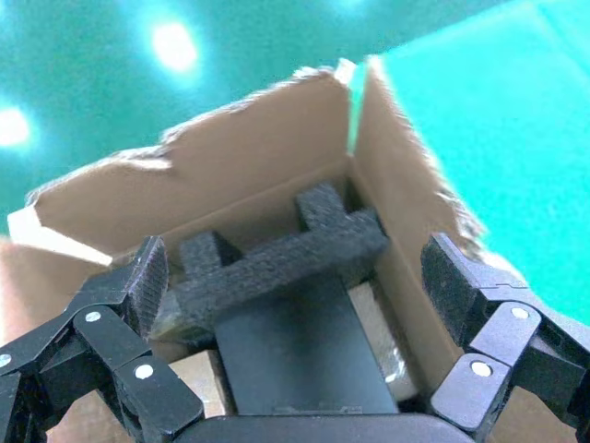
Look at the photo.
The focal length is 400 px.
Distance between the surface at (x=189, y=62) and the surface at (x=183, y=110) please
2.4 inches
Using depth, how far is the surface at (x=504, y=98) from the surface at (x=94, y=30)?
19.2 inches
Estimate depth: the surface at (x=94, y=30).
19.2 inches
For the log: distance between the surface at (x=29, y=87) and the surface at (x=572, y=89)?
24.4 inches
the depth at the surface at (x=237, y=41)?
18.6 inches
